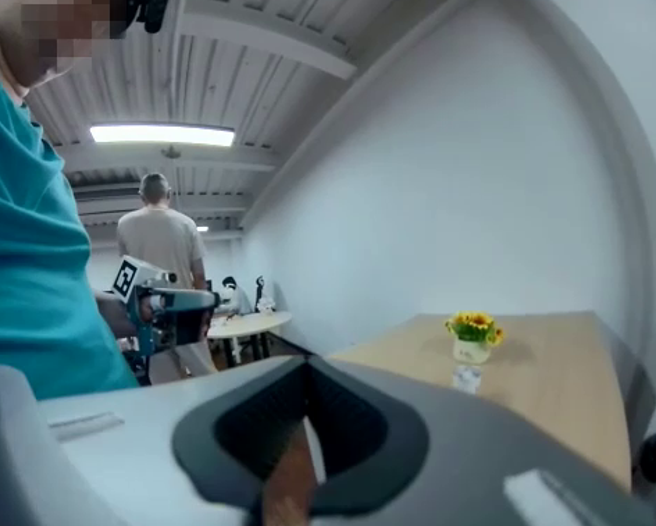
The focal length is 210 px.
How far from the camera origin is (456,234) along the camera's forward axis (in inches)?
44.65

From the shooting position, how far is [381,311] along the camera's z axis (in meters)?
1.692

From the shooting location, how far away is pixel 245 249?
4871 mm

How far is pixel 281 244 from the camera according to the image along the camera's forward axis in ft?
10.250

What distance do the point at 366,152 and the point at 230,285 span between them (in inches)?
107.07

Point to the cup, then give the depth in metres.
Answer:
(466, 380), 0.413 metres

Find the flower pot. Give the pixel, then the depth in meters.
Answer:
(471,334), 0.602 meters

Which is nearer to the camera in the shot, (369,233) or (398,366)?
(398,366)

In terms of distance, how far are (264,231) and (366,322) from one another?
2.583 meters

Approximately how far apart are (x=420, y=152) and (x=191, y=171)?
10.955 ft

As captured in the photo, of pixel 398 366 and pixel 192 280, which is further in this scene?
pixel 192 280

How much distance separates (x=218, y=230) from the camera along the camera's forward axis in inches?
190.87

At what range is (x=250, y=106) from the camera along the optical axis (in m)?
1.832

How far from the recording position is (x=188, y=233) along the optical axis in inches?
42.44

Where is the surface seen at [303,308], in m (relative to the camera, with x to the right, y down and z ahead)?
(-0.323, 0.613, 2.784)

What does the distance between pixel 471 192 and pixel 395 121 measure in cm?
75.1

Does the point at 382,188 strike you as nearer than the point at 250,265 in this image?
Yes

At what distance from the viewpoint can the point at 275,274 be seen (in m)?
3.467

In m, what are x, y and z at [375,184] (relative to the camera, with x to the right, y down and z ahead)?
(0.382, -0.611, 1.578)
